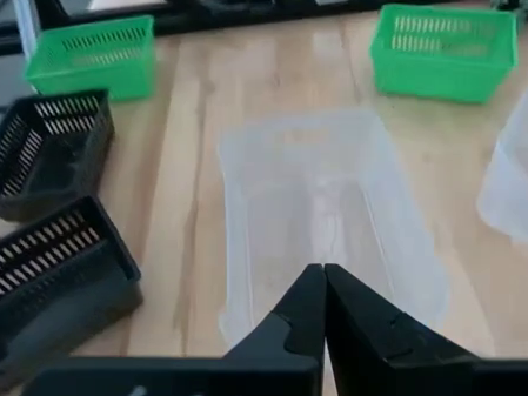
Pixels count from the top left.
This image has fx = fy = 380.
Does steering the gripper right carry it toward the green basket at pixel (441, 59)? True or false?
True.
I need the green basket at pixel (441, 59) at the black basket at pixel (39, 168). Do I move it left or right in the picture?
Left.
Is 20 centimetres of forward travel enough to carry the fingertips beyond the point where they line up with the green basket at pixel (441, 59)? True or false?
False.
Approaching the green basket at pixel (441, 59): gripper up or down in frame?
Up.
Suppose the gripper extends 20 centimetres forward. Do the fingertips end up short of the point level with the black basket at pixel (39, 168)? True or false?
True.
